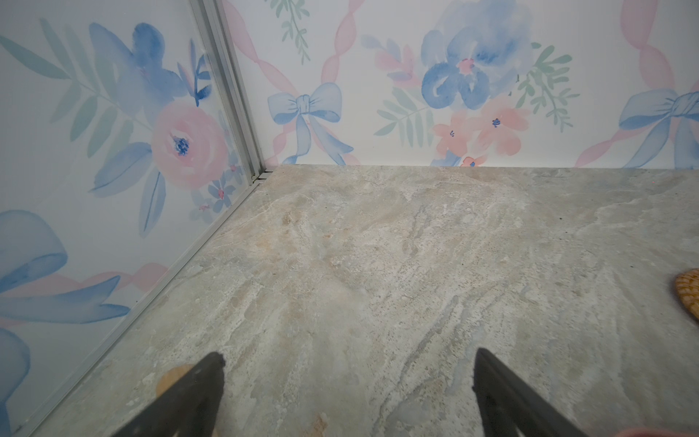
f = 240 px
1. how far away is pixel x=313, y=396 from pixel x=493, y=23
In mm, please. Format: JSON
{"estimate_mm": 471}
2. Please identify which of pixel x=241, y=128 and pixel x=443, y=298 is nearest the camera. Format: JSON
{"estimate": "pixel x=443, y=298"}
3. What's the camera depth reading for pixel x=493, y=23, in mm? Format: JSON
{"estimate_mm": 341}
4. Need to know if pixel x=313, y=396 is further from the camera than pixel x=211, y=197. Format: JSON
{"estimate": false}
